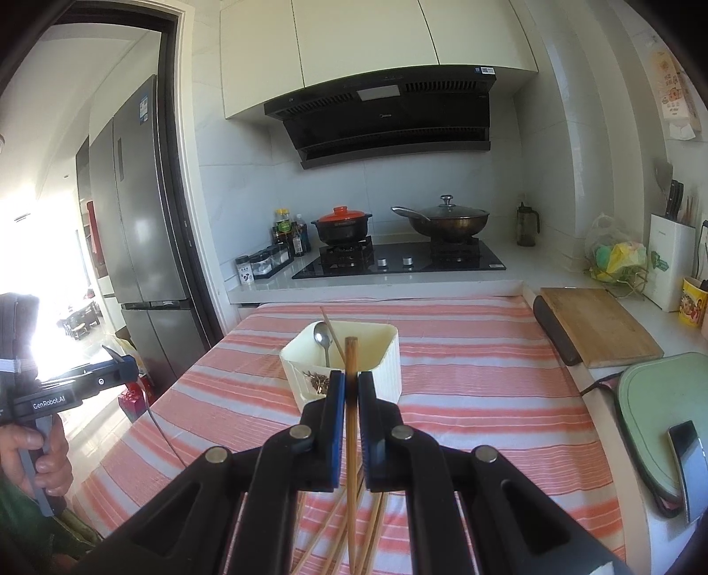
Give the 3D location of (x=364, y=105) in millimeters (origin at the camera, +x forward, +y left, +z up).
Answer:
(889, -64, 819)

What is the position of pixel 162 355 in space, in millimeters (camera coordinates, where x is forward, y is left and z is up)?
(1262, 1063, -283)

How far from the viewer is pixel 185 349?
1.139m

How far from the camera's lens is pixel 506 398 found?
38.2cm

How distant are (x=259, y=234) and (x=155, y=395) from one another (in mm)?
1354

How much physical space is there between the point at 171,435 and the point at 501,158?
1.534 meters

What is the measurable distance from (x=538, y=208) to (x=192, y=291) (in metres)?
1.461

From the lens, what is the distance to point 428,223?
0.871 metres

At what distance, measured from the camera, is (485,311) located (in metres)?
0.662

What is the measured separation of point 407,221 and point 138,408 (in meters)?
1.988

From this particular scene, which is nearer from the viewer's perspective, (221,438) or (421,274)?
(221,438)

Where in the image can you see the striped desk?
(464, 398)

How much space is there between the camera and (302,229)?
52.39 inches

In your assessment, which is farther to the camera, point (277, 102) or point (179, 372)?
point (179, 372)

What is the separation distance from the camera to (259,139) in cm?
112.2

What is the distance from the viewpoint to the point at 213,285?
913 millimetres

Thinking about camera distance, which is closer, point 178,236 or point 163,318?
point 178,236

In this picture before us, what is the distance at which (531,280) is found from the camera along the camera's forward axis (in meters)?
0.664
